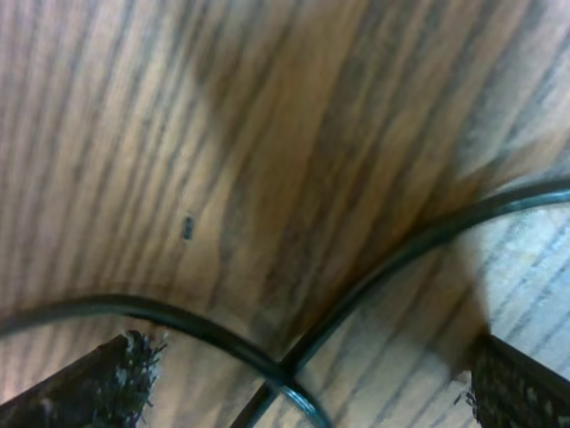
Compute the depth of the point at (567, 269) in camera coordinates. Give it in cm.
~8.0 cm
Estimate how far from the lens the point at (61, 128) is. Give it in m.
~0.085 m
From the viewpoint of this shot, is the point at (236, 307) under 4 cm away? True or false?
false
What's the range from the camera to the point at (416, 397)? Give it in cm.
~10.2 cm
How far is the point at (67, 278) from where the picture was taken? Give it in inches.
~4.0 in
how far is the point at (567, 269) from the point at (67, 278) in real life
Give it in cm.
~11.9 cm
